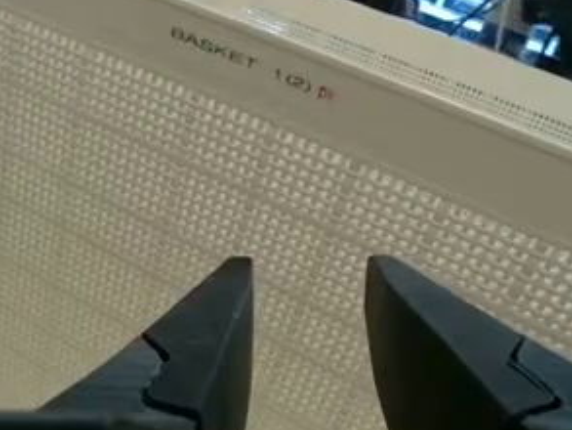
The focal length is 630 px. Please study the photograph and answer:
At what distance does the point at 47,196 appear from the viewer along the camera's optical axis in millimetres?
226

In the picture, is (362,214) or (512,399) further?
(362,214)

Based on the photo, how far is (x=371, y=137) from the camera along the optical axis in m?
0.177

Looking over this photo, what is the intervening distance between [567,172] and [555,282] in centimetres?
3.0

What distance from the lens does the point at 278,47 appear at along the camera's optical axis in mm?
176

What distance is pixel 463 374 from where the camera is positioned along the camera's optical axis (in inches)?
2.75

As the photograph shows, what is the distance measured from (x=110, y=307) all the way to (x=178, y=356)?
173 mm

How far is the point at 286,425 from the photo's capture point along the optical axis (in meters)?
0.221

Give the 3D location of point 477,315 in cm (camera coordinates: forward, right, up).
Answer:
(8.3, 2.4, -1.3)

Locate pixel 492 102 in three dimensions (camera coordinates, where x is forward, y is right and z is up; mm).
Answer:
(439, 140, 77)

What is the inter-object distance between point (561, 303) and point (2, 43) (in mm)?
194

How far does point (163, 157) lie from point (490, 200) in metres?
0.100

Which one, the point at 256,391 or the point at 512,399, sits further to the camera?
the point at 256,391

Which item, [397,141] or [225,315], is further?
[397,141]

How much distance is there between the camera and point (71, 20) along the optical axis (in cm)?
19.7

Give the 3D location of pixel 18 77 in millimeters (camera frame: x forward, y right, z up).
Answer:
(213, -94, 48)

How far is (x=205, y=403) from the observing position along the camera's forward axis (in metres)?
0.062

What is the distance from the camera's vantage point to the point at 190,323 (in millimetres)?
78

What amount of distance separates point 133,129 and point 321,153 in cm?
6.4

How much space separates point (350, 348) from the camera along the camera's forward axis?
20.2 cm

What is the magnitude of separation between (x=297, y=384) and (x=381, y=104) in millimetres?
98
